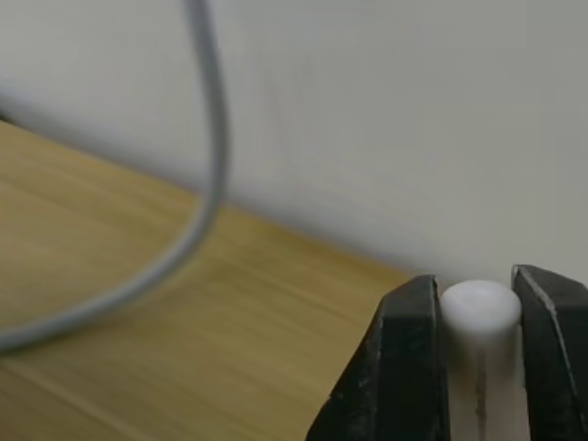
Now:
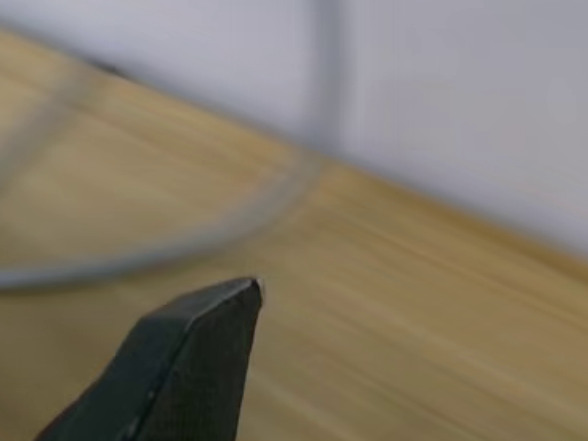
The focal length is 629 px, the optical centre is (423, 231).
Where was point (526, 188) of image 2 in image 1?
[419, 231]
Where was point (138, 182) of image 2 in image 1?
[17, 239]
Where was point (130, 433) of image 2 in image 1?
on the gripper
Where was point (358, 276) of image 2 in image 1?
[259, 331]
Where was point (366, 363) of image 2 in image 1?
[272, 423]
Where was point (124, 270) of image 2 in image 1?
[8, 342]
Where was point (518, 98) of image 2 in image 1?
[406, 151]
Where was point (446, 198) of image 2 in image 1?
[343, 239]
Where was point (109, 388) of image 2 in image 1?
on the gripper
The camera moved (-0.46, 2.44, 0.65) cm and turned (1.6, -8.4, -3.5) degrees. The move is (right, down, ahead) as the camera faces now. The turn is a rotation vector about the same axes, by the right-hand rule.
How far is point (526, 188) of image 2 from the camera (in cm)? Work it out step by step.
In image 1: (419, 231)
Lens distortion: small
Corrected for the turn = (419, 231) rotated by (-1.6, 8.4, 3.5) degrees = (511, 251)
Disparity in y = 251 - 188 = 63 px
Pixels from centre = 251 - 231 = 20 px
Depth = (focal length × move down - pixels from centre × move ahead) / disparity = (629 × 2.44 - 20 × 0.65) / 63 = (1534.76 - 13) / 63 = 1521.76 / 63 = 24.2 cm
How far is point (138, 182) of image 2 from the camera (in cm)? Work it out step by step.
In image 1: (17, 239)
Lens distortion: too large to triangulate
Estimated depth ≈ 28.6 cm
